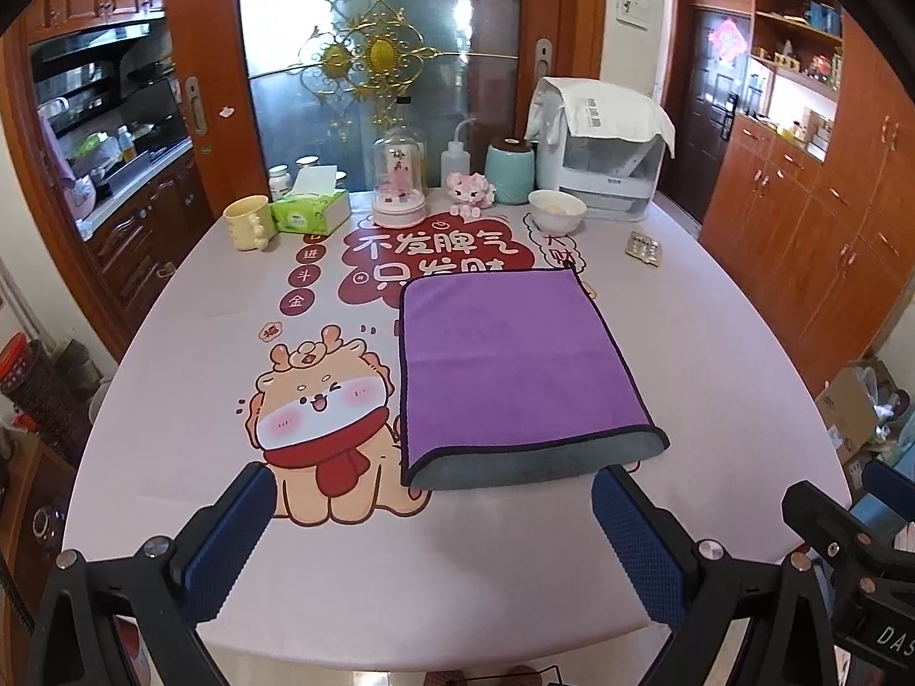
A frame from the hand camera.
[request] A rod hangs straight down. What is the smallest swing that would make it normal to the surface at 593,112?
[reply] Around 54 deg
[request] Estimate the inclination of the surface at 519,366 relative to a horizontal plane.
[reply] Around 1 deg
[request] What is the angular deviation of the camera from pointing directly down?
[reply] Around 44 deg
